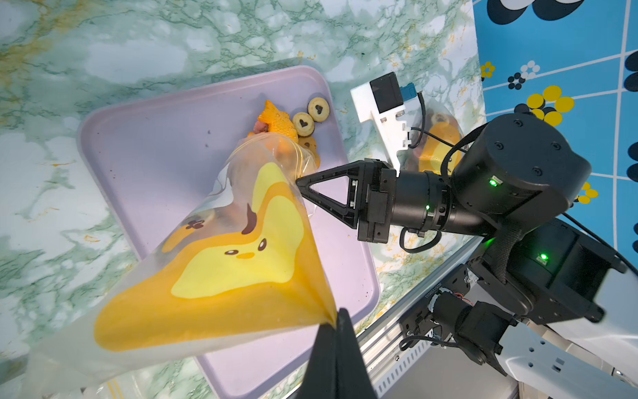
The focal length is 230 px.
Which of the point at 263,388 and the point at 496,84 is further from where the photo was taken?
the point at 496,84

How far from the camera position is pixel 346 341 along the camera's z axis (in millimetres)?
76

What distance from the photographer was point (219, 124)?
0.28 metres

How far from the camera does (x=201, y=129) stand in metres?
0.27

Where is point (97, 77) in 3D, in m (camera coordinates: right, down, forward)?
(-0.214, -0.111, 0.231)

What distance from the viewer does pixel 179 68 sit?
0.26 m

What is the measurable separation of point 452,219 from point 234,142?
0.26 metres

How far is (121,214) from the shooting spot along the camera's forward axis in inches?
10.08

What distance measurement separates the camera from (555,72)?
0.41 m

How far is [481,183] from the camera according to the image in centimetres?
16.6

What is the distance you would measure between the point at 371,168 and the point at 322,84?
6.23 inches

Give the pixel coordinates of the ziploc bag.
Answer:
(239, 253)

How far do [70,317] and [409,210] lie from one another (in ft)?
1.17

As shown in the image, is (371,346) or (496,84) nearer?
(371,346)

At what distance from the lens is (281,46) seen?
11.54 inches

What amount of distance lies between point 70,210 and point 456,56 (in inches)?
23.57

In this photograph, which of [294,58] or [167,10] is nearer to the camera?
[167,10]

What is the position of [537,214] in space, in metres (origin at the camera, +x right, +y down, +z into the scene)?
(0.155, 0.010, 0.157)
